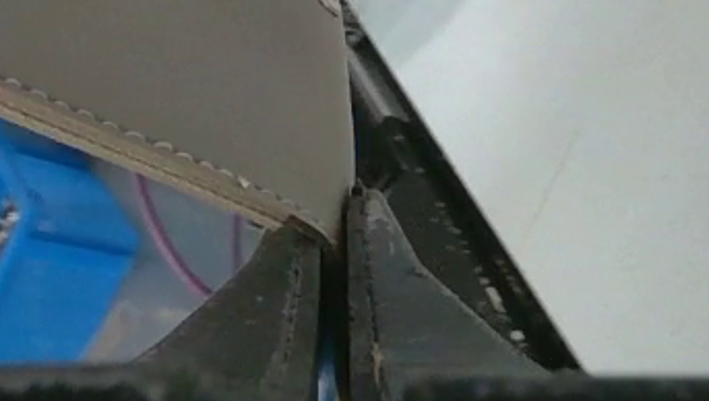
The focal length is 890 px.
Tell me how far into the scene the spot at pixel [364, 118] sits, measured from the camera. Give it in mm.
Approximately 592 mm.
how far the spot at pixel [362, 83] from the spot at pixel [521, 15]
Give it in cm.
approx 12.9 cm
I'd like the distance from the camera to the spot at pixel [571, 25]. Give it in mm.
It's about 485 mm away.
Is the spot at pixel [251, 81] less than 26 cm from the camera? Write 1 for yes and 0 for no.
1
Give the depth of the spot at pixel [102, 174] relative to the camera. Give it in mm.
872 mm.
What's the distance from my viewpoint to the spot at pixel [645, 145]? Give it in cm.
43.8 cm or so.
